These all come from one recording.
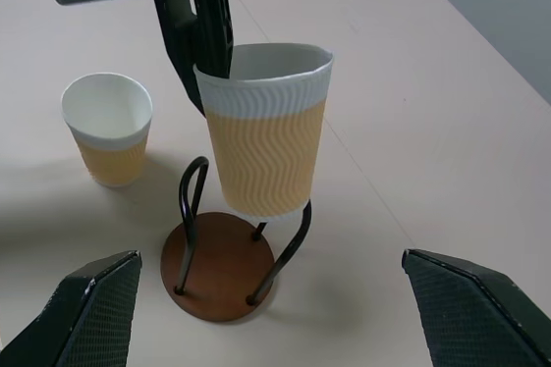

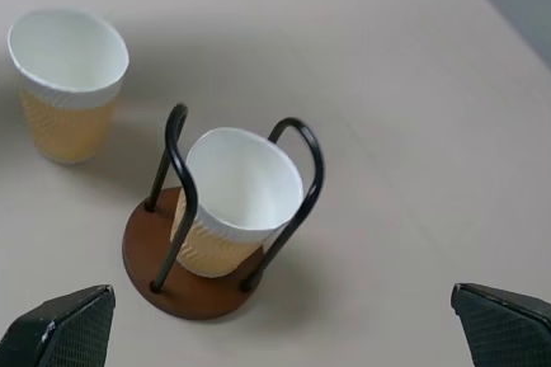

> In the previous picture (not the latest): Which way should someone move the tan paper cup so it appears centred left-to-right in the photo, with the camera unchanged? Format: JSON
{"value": "right"}
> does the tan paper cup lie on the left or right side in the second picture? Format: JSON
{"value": "left"}
